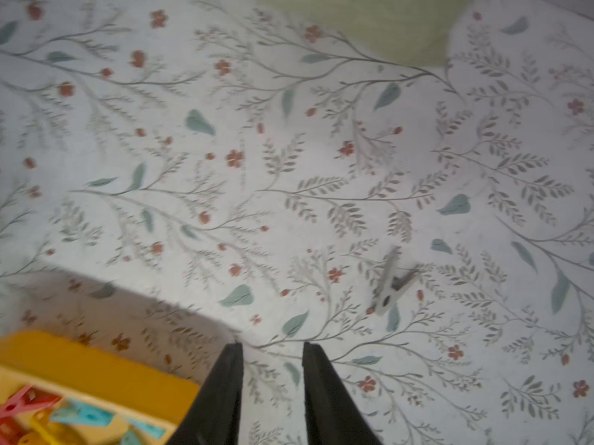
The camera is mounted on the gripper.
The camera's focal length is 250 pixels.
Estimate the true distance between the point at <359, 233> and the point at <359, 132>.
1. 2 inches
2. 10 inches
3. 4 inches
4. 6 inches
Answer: 3
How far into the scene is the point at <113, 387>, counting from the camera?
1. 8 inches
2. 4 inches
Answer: 1
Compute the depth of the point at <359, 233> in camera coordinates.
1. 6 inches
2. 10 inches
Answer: 2
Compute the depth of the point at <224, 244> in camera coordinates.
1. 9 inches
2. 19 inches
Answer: 1
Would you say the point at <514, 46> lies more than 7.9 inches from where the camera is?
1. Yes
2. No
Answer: 1
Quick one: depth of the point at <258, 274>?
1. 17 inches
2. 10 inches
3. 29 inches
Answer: 2
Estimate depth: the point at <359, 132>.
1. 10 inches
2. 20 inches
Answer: 1
